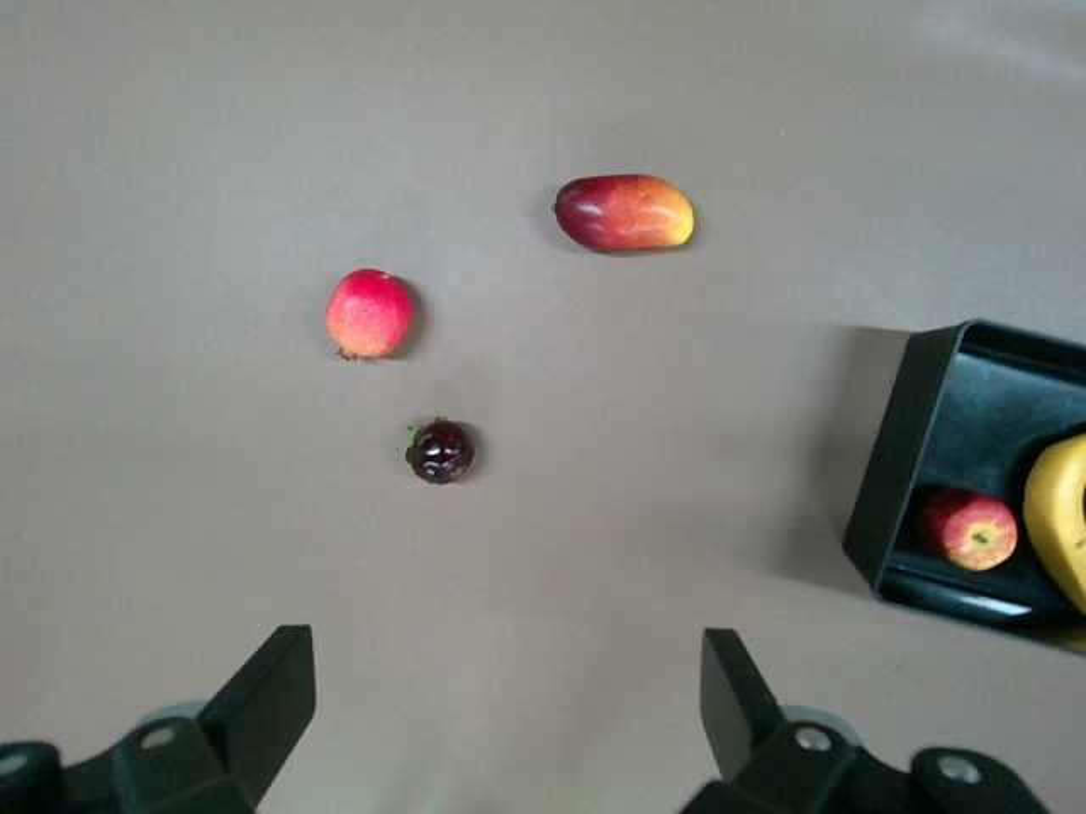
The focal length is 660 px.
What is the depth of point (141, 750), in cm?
10.1
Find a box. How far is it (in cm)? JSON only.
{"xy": [986, 394], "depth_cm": 60.9}
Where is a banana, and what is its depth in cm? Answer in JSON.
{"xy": [1054, 512], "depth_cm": 57.1}
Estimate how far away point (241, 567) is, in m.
0.69
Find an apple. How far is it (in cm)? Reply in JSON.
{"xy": [968, 526], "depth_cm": 56.2}
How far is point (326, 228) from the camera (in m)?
0.64
